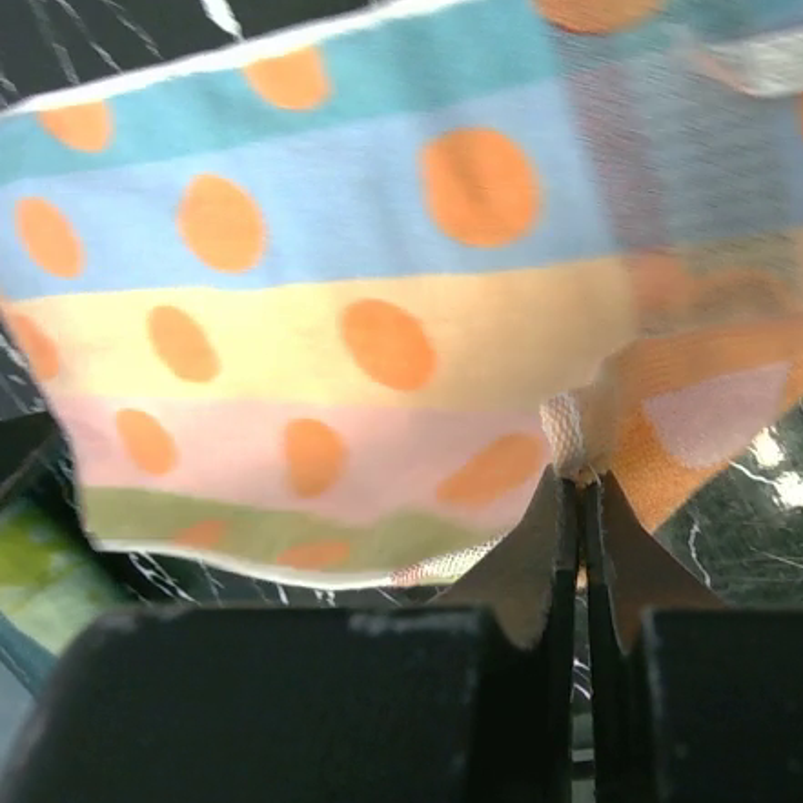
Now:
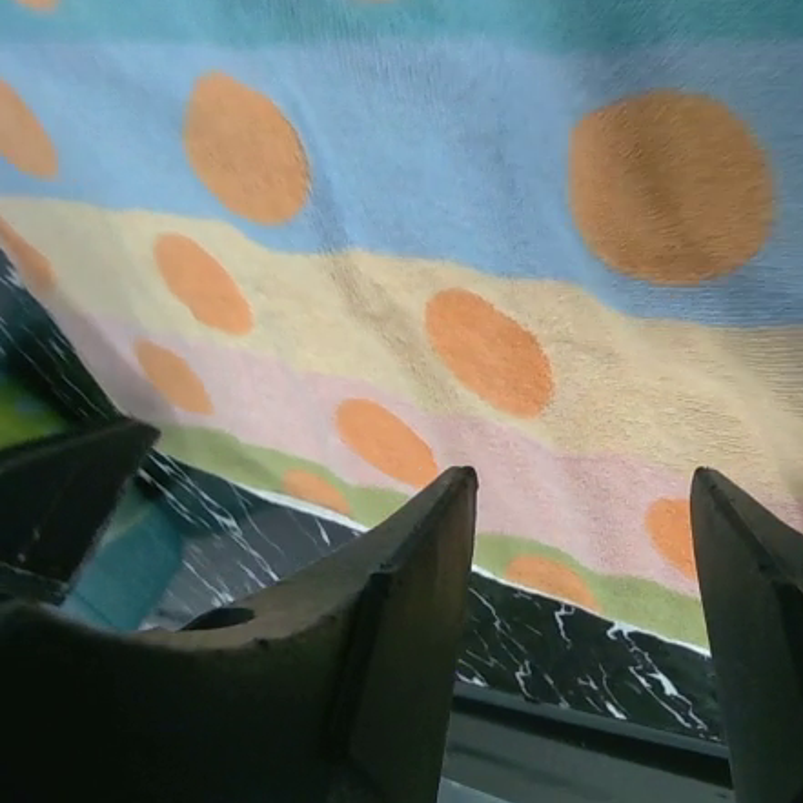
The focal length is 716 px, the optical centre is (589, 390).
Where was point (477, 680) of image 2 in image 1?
hidden
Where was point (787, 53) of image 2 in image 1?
[519, 92]
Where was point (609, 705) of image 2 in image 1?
hidden
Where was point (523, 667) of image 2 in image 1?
hidden
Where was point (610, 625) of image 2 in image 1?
hidden
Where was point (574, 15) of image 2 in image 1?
[412, 93]
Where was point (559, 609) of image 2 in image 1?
hidden
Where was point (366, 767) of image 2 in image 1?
on the gripper
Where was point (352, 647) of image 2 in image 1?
on the gripper
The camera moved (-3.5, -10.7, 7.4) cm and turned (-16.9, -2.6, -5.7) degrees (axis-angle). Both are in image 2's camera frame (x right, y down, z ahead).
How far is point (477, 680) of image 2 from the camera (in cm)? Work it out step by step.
In image 1: hidden, so can't triangulate
Depth ≈ 41.1 cm
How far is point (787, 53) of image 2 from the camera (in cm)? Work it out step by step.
In image 1: (519, 92)
Lens distortion: small
Without the rotation = (519, 92) rotated by (16.9, 2.6, 5.7) degrees = (589, -204)
Shift in y = -204 - 53 = -257 px
Pixels from centre = -204 - 390 = -594 px
Depth = (focal length · move down - pixels from centre · move ahead) / shift = (716 · (-10.7) - (-594) · 7.4) / (-257) = (-7661.2 - (-4395.6)) / (-257) = -3265.6 / (-257) = 12.7 cm
